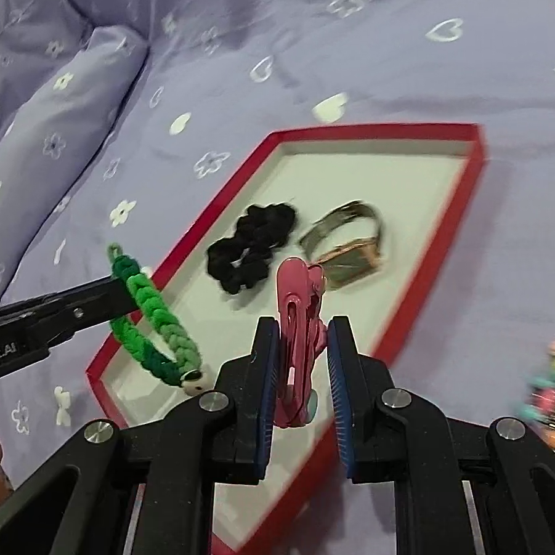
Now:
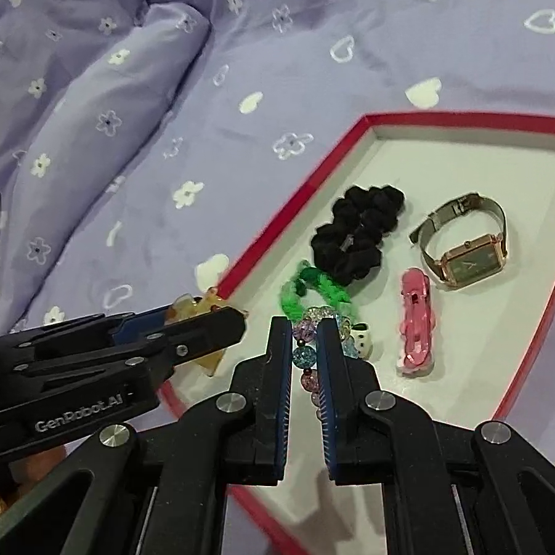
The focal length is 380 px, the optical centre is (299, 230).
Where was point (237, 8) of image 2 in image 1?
[172, 31]
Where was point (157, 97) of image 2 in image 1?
[99, 119]
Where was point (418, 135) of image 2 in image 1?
[319, 149]
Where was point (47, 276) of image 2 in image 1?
[2, 295]
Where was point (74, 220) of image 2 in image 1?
[25, 241]
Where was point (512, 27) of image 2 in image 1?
[416, 38]
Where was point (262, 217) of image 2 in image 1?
[181, 231]
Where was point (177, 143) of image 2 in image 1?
[116, 164]
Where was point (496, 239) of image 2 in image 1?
[367, 242]
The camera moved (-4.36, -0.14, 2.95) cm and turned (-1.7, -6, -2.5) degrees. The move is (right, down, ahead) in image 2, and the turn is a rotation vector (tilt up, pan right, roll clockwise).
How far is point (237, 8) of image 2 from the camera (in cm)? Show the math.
Same point in image 1: (172, 31)
Lens distortion: too large to triangulate
Estimated depth ≈ 57.3 cm
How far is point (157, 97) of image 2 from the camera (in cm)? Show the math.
Same point in image 1: (99, 119)
Lens distortion: too large to triangulate
Estimated depth ≈ 62.4 cm
